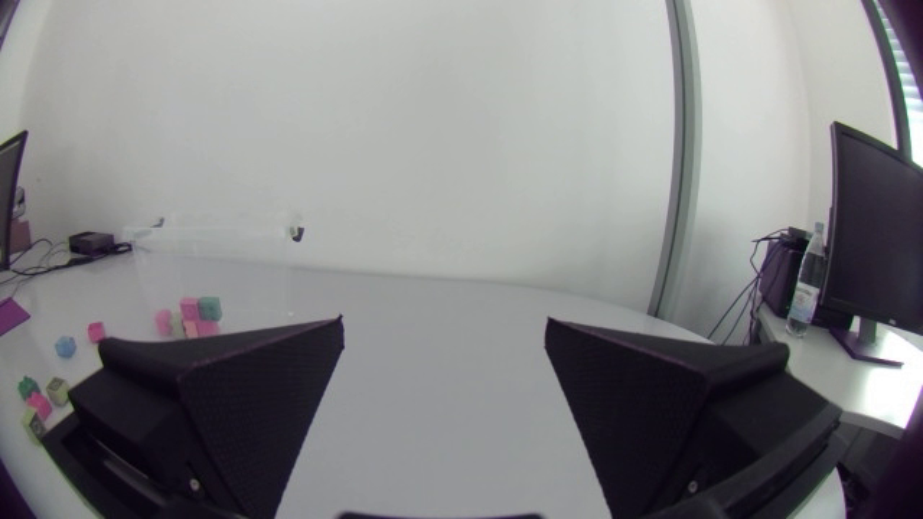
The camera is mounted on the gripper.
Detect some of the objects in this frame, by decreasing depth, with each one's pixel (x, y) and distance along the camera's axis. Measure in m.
1. pink cube: [205, 329]; 0.378 m
2. clear plastic container: [247, 265]; 0.378 m
3. green cube: [209, 307]; 0.373 m
4. pink cube: [189, 306]; 0.359 m
5. green cube: [176, 320]; 0.354 m

